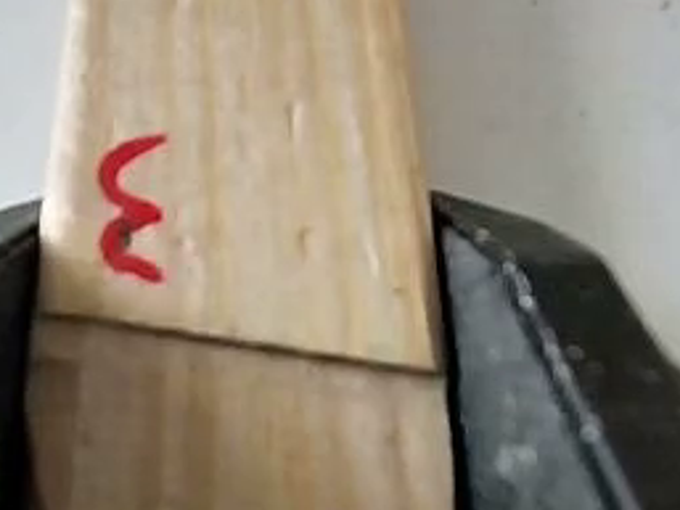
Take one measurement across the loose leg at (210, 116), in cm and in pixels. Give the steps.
True size ≈ 3.9 cm
Opposite edges: (56, 118), (410, 114)
Size in pixels = √((410 − 56)² + (118 − 114)²) = 354 px
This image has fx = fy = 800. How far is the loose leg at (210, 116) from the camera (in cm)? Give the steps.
Depth = focal length × true size / size in pixels = 800 × 3.9 / 354 = 8.8 cm
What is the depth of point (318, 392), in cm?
7.5
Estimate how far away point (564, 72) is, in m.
0.106
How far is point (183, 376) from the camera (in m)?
0.076
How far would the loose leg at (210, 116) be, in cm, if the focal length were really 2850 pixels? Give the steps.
Depth = focal length × true size / size in pixels = 2850 × 3.9 / 354 = 31.4 cm
